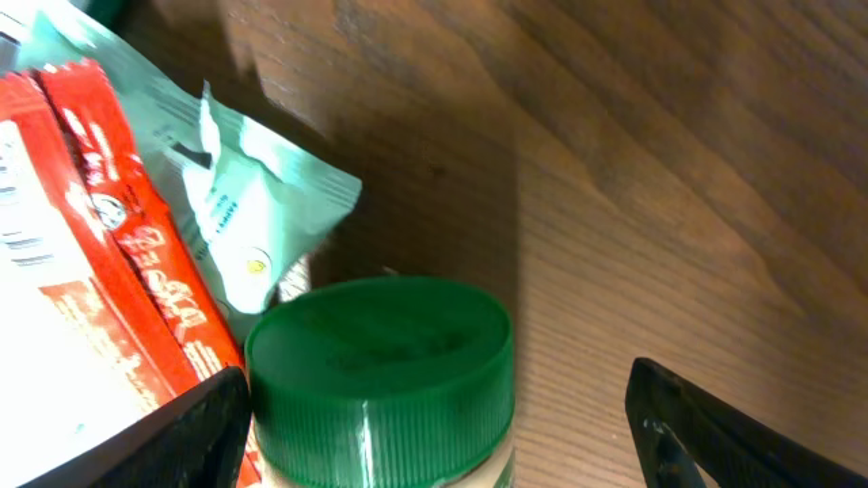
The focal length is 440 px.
**How much must you move, and which ways, to put your fingers on the pale green pouch at column 258, row 197?
Options: right by 4.4 centimetres, up by 3.4 centimetres, forward by 3.6 centimetres | left by 4.4 centimetres, up by 3.4 centimetres, forward by 3.6 centimetres | left by 4.4 centimetres, down by 3.4 centimetres, forward by 3.6 centimetres | right by 4.4 centimetres, down by 3.4 centimetres, forward by 3.6 centimetres**
left by 4.4 centimetres, up by 3.4 centimetres, forward by 3.6 centimetres

